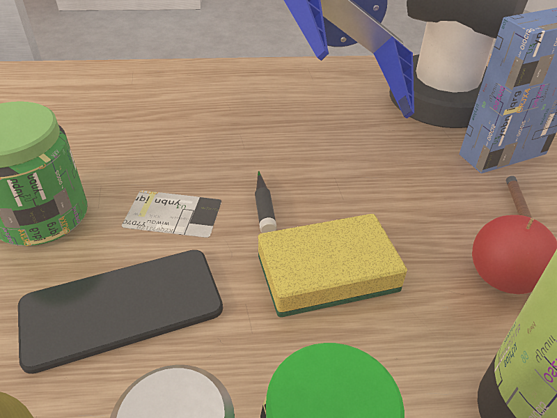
If I'm looking through this camera, how far away is the card at (173, 214)?

Depth: 494mm.

How distant is pixel (139, 379) from the card at (173, 214)?

Best guess: 280mm.

What's the distance to the phone at (115, 310) from the camera position?

I'd say 401mm.

How far away does the pen at (518, 196) sit from the point where this was shot?

The pen at (518, 196) sits about 509mm away.

what is distance of the marker at (264, 207) to the camera

The marker at (264, 207) sits about 482mm away.

